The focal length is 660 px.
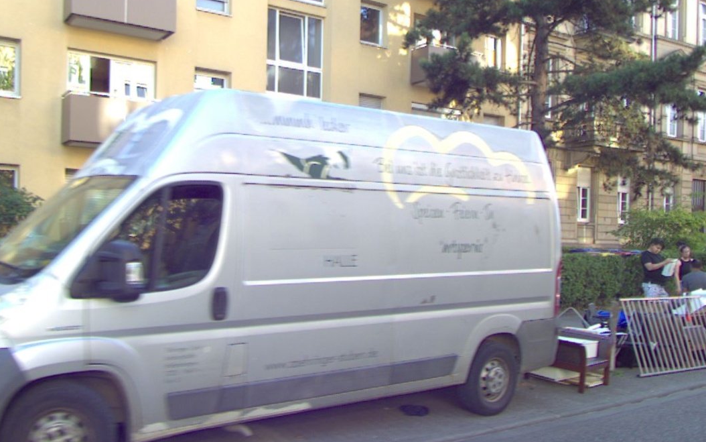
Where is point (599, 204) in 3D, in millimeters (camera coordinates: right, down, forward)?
(9667, -623, 27844)

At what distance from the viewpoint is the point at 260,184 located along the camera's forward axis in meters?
4.74

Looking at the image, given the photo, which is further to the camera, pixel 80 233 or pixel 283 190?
pixel 283 190

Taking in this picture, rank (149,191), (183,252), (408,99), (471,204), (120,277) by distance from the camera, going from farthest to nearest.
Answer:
(408,99)
(471,204)
(183,252)
(149,191)
(120,277)

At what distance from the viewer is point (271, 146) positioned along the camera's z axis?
16.0 ft

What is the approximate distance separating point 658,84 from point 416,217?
12.9 meters

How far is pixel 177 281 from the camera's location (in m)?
4.30

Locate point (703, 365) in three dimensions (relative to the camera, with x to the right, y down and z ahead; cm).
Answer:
(455, 184, 932)

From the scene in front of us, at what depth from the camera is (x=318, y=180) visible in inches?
202

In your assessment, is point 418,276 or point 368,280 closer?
point 368,280

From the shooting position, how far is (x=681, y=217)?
68.7 feet

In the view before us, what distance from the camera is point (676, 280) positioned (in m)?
11.8

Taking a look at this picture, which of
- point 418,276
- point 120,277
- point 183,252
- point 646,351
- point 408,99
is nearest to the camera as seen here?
point 120,277

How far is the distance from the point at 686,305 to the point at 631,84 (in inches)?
199

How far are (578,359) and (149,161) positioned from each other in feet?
17.7

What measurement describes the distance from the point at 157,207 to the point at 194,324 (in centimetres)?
81

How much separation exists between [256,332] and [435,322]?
181 cm

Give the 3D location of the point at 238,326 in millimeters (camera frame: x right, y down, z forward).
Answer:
(-818, 724, 4617)

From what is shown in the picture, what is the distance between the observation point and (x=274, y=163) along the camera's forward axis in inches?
190

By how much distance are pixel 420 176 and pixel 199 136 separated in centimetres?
213

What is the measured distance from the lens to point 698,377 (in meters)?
8.73

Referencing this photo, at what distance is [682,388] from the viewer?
8016 millimetres
